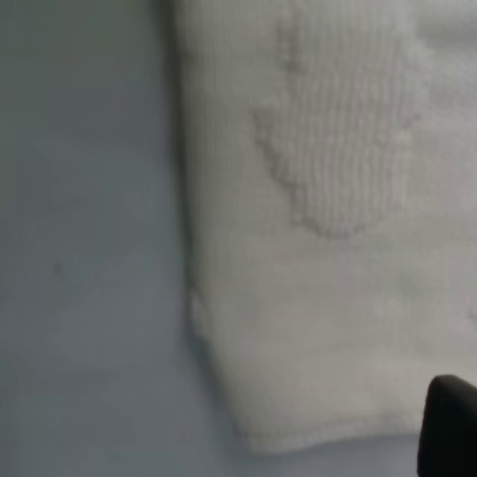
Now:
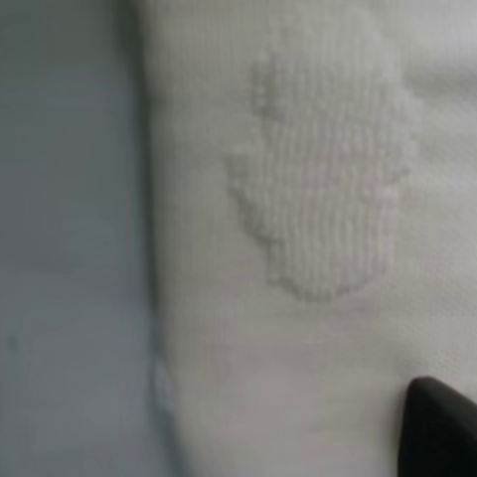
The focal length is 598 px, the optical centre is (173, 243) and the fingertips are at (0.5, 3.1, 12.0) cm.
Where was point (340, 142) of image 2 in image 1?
[358, 92]
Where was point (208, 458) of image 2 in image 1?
[238, 376]
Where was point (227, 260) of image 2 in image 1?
[255, 204]
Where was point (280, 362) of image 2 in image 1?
[302, 292]
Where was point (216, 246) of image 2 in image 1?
[245, 192]
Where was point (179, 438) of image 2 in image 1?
[212, 360]
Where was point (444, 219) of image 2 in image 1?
[452, 159]
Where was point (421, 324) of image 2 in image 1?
[430, 255]
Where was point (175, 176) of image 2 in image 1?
[206, 127]
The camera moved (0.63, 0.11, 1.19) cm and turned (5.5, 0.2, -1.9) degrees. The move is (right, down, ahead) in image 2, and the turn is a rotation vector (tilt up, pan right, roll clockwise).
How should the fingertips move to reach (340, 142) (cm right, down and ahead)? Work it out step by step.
Match in image 1: (358, 92)
Lens distortion: small
Corrected for the turn = (358, 92) rotated by (-5.5, -0.2, 1.9) degrees = (356, 158)
Shift in x = 356 - 340 = 16 px
Pixels from centre = 356 - 173 = 183 px
Depth = (focal length * move right - pixels from centre * move ahead) / shift = (598 * 0.63 - 183 * 1.19) / 16 = (376.74 - 217.77) / 16 = 158.97 / 16 = 9.9 cm
Right of the camera = (x - centre x) * depth / focal length = (340 - 173) * 9.9 / 598 = 2.8 cm
Down from the camera = (y - centre y) * depth / focal length = (142 - 243) * 9.9 / 598 = -1.7 cm
From the fingertips = (right, down, depth) - fingertips = (2.8, -1.7, 9.9) - (0.5, 3.1, 12.0) = (2.3, -4.8, -2.1) cm
Between the fingers? no
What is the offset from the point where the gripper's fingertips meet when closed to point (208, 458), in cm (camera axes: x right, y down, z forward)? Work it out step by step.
Match in image 1: (238, 376)
Lens distortion: small
Corrected for the turn = (238, 376) rotated by (-5.5, -0.2, 1.9) degrees = (232, 440)
Shift in x = 232 - 208 = 24 px
Pixels from centre = 232 - 173 = 59 px
Depth = (focal length * move right - pixels from centre * move ahead) / shift = (598 * 0.63 - 59 * 1.19) / 24 = (376.74 - 70.21) / 24 = 306.53 / 24 = 12.8 cm
Right of the camera = (x - centre x) * depth / focal length = (208 - 173) * 12.8 / 598 = 0.7 cm
Down from the camera = (y - centre y) * depth / focal length = (458 - 243) * 12.8 / 598 = 4.6 cm
From the fingertips = (right, down, depth) - fingertips = (0.7, 4.6, 12.8) - (0.5, 3.1, 12.0) = (0.2, 1.5, 0.8) cm
Between the fingers? maybe
